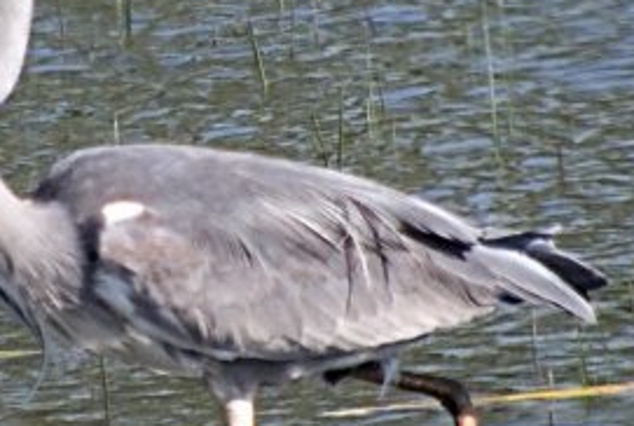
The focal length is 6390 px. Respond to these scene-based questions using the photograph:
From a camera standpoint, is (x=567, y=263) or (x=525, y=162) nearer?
(x=567, y=263)

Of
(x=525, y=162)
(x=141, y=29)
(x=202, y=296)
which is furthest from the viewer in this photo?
(x=141, y=29)

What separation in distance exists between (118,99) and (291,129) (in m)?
1.21

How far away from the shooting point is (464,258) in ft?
51.2

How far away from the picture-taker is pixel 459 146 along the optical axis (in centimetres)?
2014

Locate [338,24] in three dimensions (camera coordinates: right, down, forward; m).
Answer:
(0.08, -0.68, 23.08)

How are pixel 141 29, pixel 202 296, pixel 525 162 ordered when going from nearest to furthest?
pixel 202 296 < pixel 525 162 < pixel 141 29

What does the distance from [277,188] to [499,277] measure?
23.7 inches

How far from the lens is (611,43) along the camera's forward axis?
21961 millimetres

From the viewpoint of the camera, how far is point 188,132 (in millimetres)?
20921

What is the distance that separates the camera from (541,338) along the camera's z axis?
17205 mm

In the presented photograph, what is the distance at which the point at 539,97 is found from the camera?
2099cm

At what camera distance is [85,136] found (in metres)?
21.1

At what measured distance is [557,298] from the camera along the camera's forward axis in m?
15.3

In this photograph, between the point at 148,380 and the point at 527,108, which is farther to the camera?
the point at 527,108

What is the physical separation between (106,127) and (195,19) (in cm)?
244

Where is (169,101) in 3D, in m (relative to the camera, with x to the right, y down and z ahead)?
(-0.50, -0.38, 21.64)

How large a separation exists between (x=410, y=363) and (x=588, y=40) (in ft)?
16.9

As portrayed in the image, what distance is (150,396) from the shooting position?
56.0 ft

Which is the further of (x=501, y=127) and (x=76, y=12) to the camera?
(x=76, y=12)

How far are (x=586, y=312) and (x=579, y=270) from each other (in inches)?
4.1

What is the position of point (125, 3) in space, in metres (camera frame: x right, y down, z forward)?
(-0.71, -0.77, 23.58)

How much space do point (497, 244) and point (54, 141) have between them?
557cm
